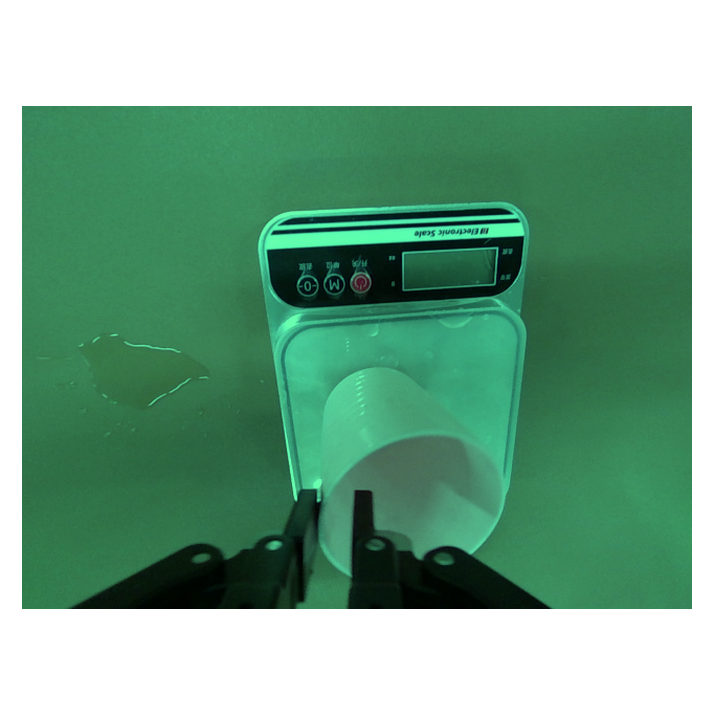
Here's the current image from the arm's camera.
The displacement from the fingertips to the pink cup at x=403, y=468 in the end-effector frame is 3 centimetres right, 0 centimetres up and 5 centimetres forward.
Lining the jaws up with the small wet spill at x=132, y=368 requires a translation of 13 centimetres left and 5 centimetres up.
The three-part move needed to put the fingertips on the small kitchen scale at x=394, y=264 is 3 centimetres right, 11 centimetres up and 7 centimetres forward.
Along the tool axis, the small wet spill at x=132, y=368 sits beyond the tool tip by 9 centimetres.
